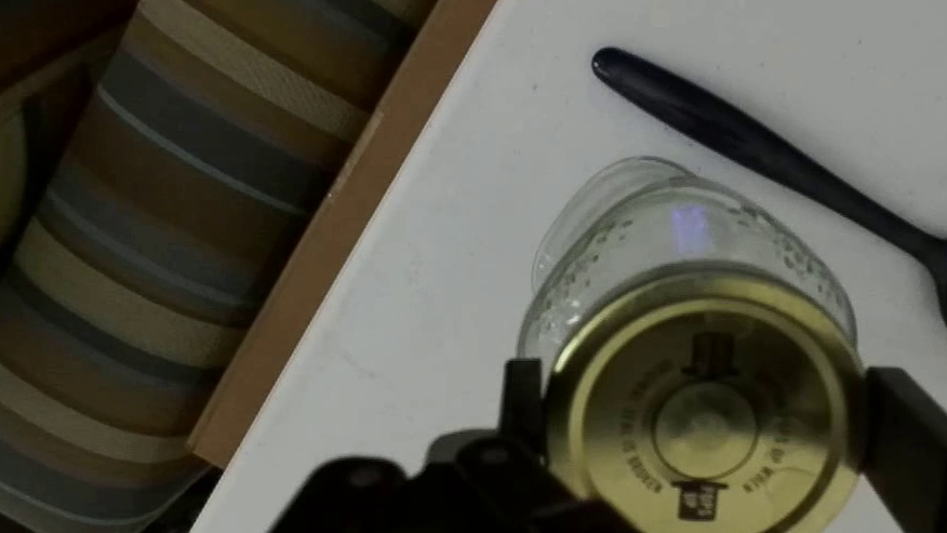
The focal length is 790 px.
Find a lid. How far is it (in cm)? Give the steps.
Pixel: (707, 375)
Opposite edges: (586, 321), (842, 503)
Span in pixels = √((842 - 586)² + (503 - 321)²) = 314 px
Real span ≈ 6.2 cm
Depth = focal length × real span / span in pixels = 790 × 6.2 / 314 = 15.6 cm
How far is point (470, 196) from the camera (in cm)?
33.1
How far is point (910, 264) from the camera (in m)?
0.335
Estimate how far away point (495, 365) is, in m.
0.350
